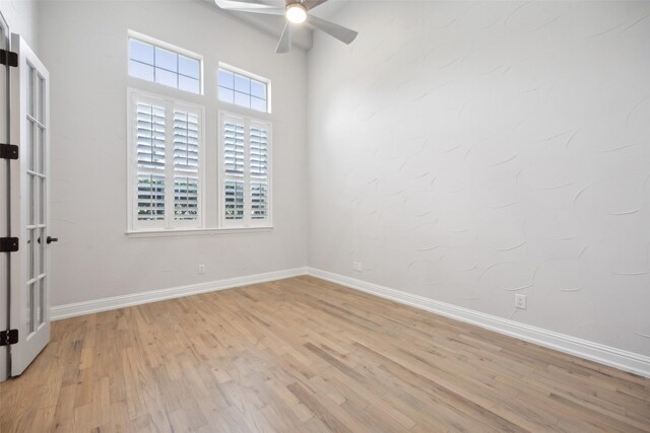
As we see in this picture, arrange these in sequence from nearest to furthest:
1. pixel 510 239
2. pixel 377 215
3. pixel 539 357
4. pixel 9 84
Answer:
pixel 9 84, pixel 539 357, pixel 510 239, pixel 377 215

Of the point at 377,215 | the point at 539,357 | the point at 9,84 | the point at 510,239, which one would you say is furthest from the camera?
the point at 377,215

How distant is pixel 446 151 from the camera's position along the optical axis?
10.2ft

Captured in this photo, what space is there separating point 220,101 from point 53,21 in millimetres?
1766

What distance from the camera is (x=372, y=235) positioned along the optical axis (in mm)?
3943

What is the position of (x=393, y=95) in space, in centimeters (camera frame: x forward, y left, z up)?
(363, -89, 156)

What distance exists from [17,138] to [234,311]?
7.52 feet

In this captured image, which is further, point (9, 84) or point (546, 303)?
point (546, 303)

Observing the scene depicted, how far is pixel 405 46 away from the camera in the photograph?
11.4 ft

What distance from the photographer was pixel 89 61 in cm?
308

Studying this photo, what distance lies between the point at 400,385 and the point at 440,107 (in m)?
2.79

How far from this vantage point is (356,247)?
13.7 ft

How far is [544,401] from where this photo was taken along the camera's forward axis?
172cm

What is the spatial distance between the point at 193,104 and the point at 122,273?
2.31 meters

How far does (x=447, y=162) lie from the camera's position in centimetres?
309

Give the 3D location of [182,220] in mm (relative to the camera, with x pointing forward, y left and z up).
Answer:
(3746, 1903, -54)

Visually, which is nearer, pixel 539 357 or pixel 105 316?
pixel 539 357

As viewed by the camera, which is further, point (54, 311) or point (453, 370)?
point (54, 311)

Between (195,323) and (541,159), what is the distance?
3587mm

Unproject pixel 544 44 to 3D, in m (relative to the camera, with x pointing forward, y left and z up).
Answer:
(2.41, -1.89, 1.48)

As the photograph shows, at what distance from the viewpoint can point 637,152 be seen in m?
2.04

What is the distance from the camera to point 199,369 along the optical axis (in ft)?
6.61

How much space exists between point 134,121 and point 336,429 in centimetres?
375
